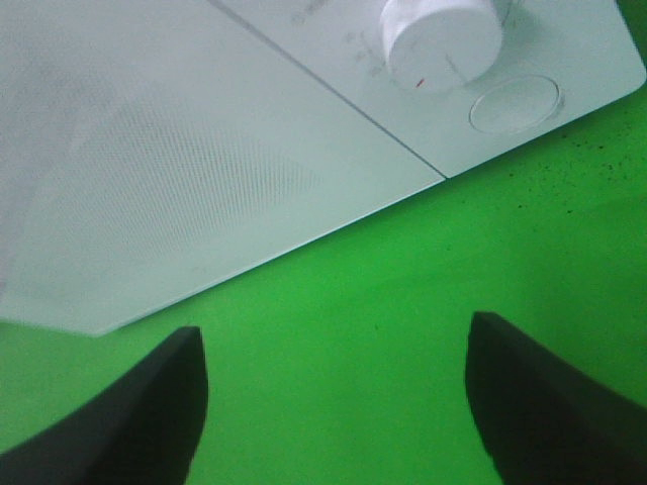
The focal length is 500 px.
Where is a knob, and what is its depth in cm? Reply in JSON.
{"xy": [442, 34], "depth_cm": 14.8}
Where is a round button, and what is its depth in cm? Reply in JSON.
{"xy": [516, 104], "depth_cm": 19.9}
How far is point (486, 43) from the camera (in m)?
0.152
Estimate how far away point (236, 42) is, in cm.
16.6
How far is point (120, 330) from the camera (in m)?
0.434
